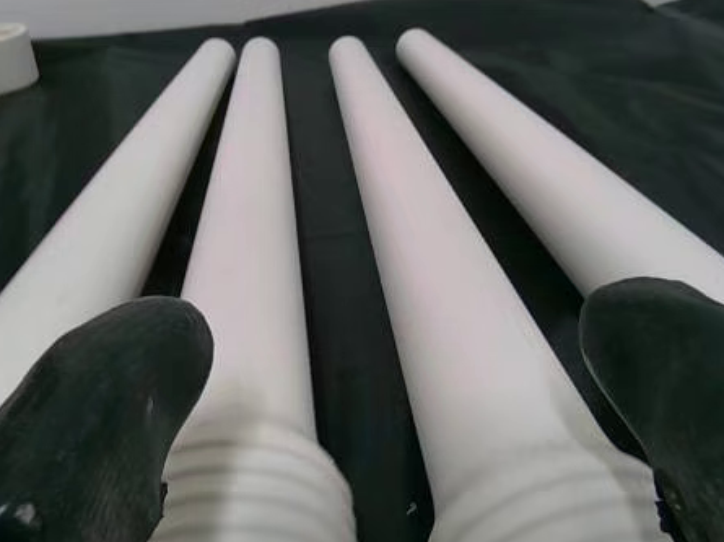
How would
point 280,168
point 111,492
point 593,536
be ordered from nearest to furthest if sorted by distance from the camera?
point 111,492 → point 593,536 → point 280,168

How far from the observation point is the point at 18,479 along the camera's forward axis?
2.28 inches

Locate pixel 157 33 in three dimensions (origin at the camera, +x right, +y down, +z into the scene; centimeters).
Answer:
(-15.0, -17.4, 46.8)

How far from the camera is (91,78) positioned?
444mm

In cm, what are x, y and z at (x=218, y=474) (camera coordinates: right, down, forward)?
(-2.5, 3.6, 11.6)

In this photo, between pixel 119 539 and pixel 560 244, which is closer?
pixel 119 539

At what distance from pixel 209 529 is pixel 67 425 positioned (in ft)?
0.17

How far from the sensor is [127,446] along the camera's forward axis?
70mm

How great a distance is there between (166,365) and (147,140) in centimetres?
20.9

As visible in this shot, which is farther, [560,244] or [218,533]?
[560,244]

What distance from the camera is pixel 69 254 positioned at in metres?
0.20

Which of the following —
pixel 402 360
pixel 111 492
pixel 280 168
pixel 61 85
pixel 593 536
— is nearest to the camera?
pixel 111 492

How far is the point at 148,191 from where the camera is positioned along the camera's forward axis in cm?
23.5

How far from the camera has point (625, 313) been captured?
0.09m

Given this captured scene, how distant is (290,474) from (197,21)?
42.1 cm

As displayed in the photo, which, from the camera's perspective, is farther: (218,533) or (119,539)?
(218,533)

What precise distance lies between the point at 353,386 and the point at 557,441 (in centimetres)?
8.5

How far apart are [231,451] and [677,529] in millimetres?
73

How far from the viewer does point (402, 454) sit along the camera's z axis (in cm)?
17.2

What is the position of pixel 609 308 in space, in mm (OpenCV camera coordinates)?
(35, 5, 94)

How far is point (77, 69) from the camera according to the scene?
46.3 cm

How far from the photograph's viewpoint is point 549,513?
0.11 meters

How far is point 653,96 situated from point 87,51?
15.60 inches
